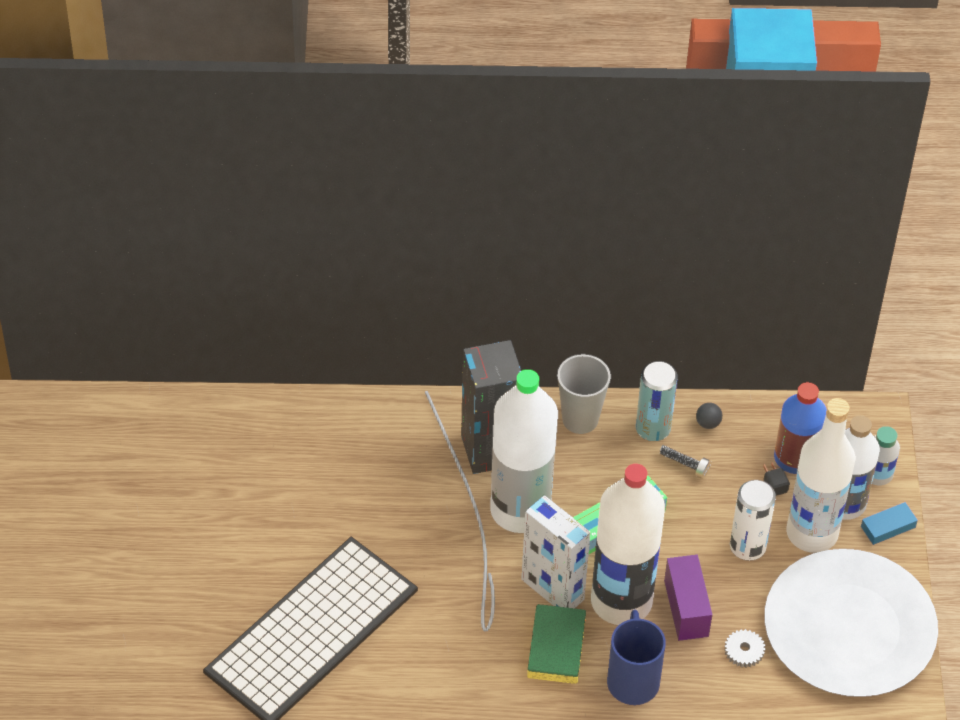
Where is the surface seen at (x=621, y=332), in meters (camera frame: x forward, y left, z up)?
(4.501, -0.233, 0.045)

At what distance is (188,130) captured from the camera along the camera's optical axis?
4114 mm

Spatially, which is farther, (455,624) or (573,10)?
(573,10)

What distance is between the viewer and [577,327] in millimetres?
4490

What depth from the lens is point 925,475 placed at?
5.058m

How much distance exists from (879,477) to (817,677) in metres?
0.357

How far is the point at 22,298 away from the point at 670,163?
108.5cm

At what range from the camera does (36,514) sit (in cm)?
395.4

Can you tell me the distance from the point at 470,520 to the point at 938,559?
51.18 inches

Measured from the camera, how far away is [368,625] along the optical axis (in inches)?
150.95

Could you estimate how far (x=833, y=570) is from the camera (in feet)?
12.830

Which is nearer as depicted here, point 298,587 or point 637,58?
point 298,587

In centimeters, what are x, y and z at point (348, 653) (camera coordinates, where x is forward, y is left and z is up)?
(381.3, 18.4, -41.0)

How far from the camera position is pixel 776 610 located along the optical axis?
3.863 metres

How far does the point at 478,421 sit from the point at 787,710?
59.8 centimetres

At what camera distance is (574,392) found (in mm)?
4069

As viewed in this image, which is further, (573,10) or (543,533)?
(573,10)

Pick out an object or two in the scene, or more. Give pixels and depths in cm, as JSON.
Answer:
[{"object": "cup", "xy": [582, 392], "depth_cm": 407.1}]
